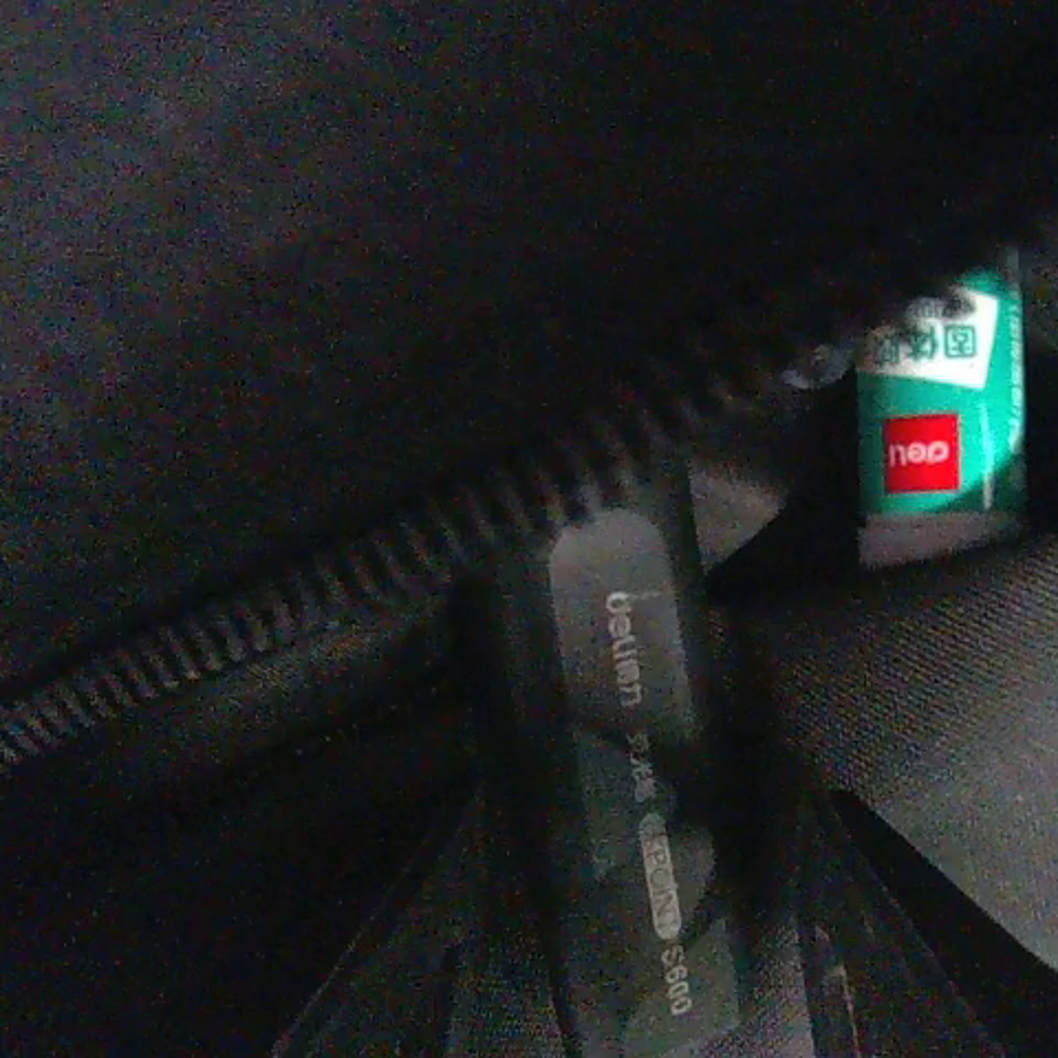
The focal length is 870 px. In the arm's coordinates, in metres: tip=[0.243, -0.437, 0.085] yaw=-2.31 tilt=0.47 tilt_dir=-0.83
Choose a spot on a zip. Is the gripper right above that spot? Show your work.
Zip: pixel (331, 589)
Going straight down, the gripper lands at: (641, 844)
Offset right in the image ≈ -0.035 m
Offset up in the image ≈ 0.029 m
Image right, in the arm's axes = (cos(yaw), sin(yaw)) = (cos(-2.31), sin(-2.31)) = (-0.674, -0.739)
Image up, in the arm's axes = (-sin(yaw), cos(yaw)) = (0.739, -0.674)
Move = offset right × image right + offset up × image up = -0.035 × (-0.674, -0.739) + 0.029 × (0.739, -0.674) = (0.045, 0.006) m
Target = tip + move = (0.243, -0.437) + (0.045, 0.006) = (0.288, -0.431) m
Distance to move = √(0.045² + 0.006²) = 0.045 m
Lined up (within 0.02 m)? 0.045 ≥ 0.02, so no
